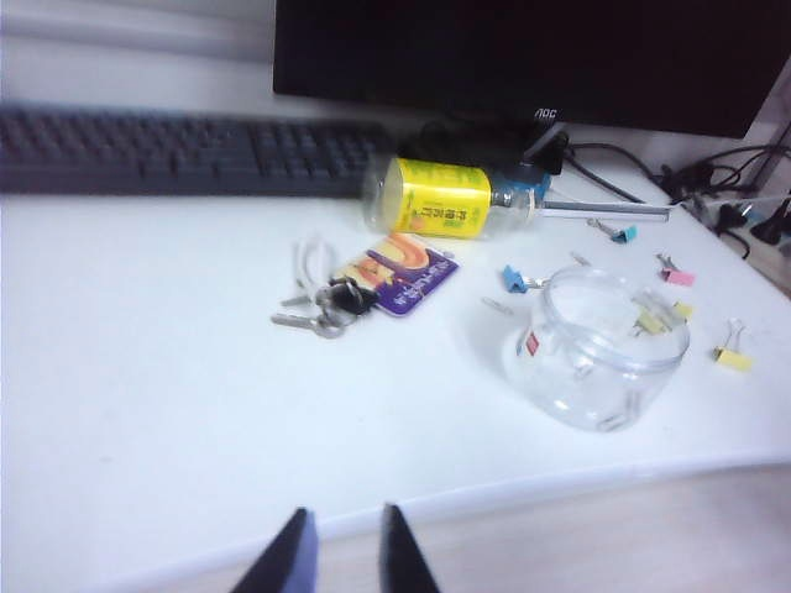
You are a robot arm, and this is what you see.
the depth at the yellow label in cm? -> 48.8 cm
For the box, is its width over 30 cm? -> no
nearer the camera? the box or the keyboard -> the box
